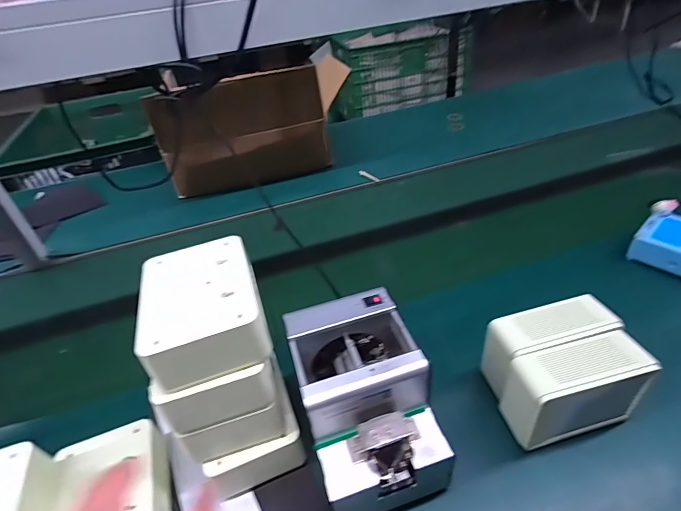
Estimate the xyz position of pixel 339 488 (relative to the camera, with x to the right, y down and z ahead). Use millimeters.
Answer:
(-1, 214, 364)

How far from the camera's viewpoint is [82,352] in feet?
2.072

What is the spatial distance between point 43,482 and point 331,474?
280 mm

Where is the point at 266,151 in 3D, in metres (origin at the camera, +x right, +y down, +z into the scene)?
(-0.183, -0.259, 0.985)

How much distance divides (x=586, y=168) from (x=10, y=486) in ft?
3.848

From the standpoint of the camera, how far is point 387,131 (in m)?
1.688

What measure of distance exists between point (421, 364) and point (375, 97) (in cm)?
185.2

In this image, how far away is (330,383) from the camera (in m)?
0.371

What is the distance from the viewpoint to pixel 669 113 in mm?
776

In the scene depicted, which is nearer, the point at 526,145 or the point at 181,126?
the point at 181,126

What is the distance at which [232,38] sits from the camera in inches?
13.87

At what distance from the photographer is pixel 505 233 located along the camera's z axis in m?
1.297

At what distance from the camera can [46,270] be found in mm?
826

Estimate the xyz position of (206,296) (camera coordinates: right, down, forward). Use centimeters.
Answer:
(-12.4, 3.8, 36.7)

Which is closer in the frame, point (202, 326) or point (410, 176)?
point (202, 326)

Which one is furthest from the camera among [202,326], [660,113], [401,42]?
[401,42]

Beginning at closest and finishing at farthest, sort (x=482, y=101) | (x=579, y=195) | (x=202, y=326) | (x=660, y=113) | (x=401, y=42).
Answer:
(x=202, y=326), (x=660, y=113), (x=579, y=195), (x=482, y=101), (x=401, y=42)

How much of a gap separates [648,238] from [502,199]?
24.85 inches

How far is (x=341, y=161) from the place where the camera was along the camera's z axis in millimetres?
1768

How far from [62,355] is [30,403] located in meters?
0.085

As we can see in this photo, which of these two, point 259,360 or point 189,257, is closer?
point 259,360

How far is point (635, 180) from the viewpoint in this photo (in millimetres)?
872

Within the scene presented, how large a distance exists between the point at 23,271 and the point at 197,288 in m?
0.663
